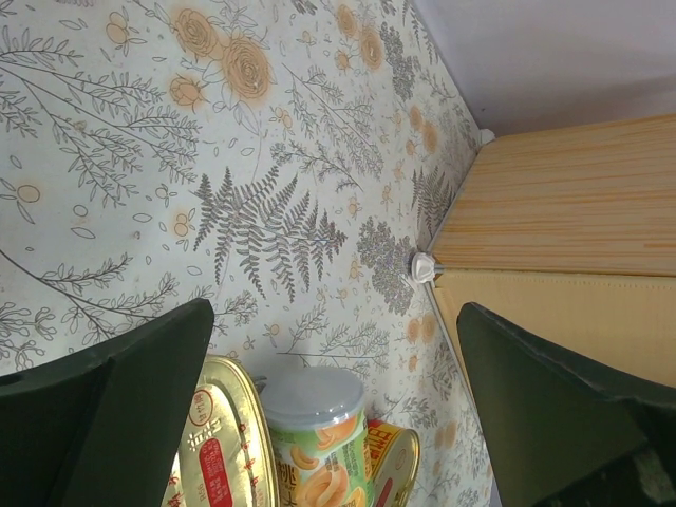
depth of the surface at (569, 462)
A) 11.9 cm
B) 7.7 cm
B
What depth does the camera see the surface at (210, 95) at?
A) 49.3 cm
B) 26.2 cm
B
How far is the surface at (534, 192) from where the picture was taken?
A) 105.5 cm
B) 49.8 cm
B
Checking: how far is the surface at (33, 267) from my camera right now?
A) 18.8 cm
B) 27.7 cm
A
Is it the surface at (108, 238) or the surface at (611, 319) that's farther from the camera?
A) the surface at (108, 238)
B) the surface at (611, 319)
B
